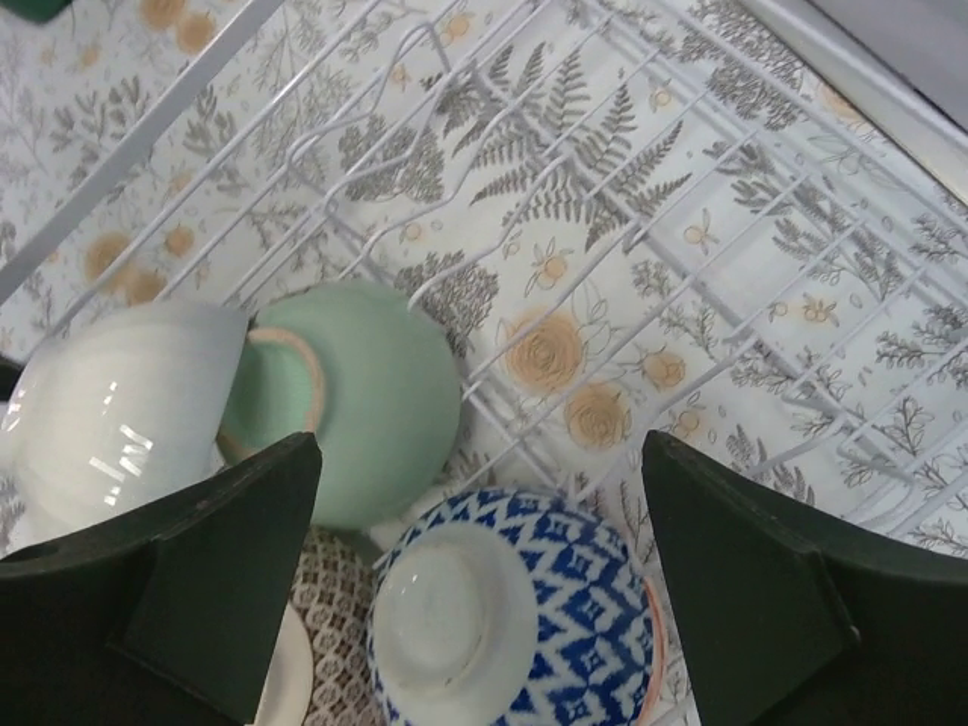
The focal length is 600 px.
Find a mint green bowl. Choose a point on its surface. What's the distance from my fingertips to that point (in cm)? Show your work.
Where the fingertips would meet: at (478, 446), depth ≈ 14.9 cm
Mint green bowl: at (348, 366), depth ≈ 23.2 cm
Ahead = object depth − fingertip depth = 23.2 − 14.9 = 8.3 cm
Right of the fingertips ≈ -5.2 cm
Down from the fingertips ≈ -2.0 cm
Distance = √(ahead² + right² + down²) = √(8.3² + (-5.2)² + (-2.0)²) = 10.0 cm
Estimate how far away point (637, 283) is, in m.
0.284
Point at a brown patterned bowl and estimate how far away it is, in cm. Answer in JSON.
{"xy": [335, 581], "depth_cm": 23.9}
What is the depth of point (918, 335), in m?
0.248
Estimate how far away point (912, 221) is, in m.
0.255
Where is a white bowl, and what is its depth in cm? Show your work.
Location: (112, 427)
Opposite edges: (9, 457), (236, 366)
Size in pixels = √((236 − 9)² + (457 − 366)²) = 245 px
Actual size ≈ 8.7 cm
Depth = focal length × actual size / size in pixels = 600 × 8.7 / 245 = 21.3 cm
